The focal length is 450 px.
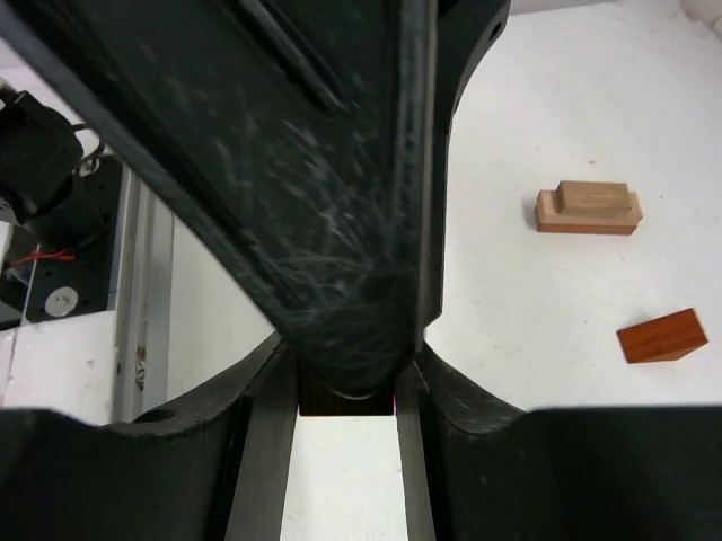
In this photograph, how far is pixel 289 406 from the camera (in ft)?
0.392

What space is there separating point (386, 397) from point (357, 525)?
0.224 m

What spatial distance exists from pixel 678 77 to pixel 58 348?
28.96 inches

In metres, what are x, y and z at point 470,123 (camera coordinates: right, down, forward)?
(0.124, -0.173, 0.511)

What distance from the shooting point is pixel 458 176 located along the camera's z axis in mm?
472

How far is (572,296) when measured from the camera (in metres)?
0.397

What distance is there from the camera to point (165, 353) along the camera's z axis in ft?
1.275

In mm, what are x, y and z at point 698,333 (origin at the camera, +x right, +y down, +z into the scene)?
(255, 45, 335)

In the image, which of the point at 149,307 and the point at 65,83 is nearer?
the point at 65,83

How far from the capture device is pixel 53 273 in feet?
1.392

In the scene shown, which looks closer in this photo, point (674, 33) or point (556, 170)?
point (556, 170)

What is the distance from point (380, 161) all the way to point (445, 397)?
0.154ft

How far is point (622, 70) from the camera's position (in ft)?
1.795

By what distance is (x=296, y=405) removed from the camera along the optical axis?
12.9 cm

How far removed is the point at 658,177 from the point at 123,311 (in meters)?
0.550

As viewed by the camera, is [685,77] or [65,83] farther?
[685,77]

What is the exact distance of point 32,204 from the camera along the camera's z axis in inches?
13.85

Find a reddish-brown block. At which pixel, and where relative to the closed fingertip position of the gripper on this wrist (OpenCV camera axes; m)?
(662,334), offset (0.245, 0.029, 0.203)
